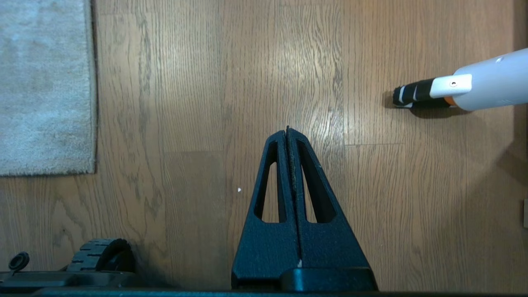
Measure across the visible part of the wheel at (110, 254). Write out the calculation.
Real span ≈ 11.5 cm
Opposite edges: (74, 254), (133, 255)
Span in the image = √((133 - 74)² + (255 - 254)²) = 59 px
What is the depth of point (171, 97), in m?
0.562
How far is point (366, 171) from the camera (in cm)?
55.4
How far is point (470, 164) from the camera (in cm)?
54.7
